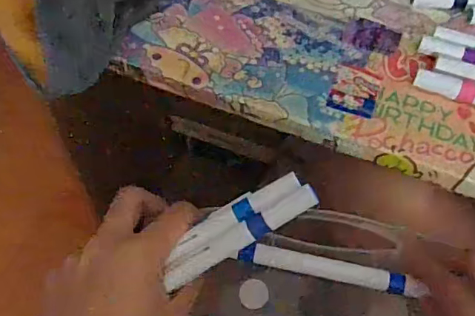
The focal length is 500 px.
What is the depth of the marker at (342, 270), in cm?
32.1
